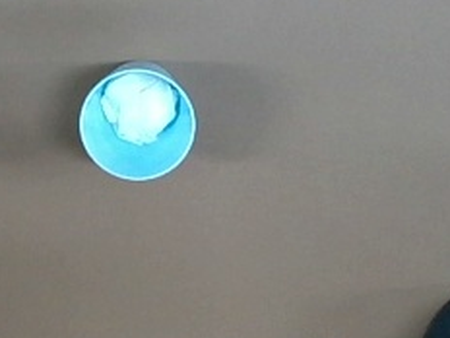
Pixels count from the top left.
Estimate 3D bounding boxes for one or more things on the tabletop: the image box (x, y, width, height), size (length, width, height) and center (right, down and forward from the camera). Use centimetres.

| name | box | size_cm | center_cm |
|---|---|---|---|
| small blue cup | [80, 62, 116, 119] | [8.1, 7.8, 4.5] | [-6.6, -3.6, 55.9] |

